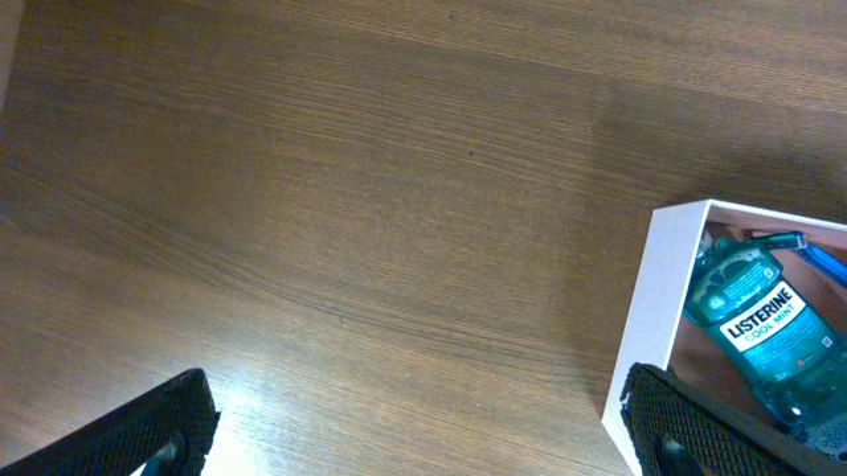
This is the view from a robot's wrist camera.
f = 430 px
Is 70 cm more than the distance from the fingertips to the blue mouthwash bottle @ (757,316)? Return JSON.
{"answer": true}

